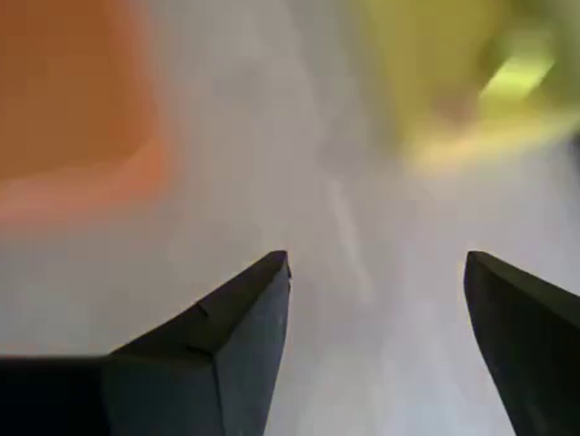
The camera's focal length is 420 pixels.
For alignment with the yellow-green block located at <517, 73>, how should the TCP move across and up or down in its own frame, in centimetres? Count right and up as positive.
(10.1, 4.3)
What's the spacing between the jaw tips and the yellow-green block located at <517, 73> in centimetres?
20.3
